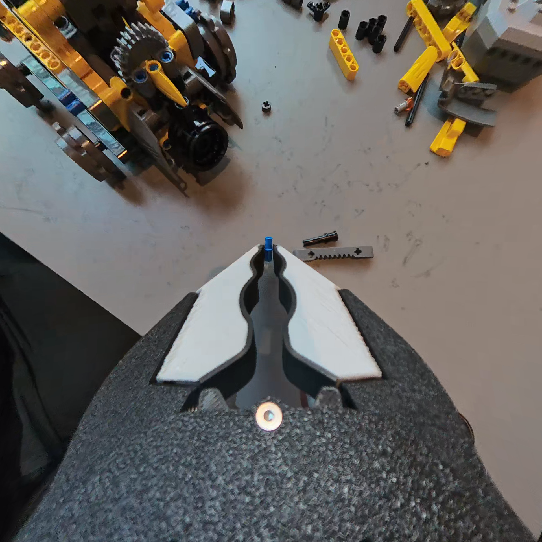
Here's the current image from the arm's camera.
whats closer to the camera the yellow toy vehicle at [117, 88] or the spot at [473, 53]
That's the yellow toy vehicle at [117, 88].
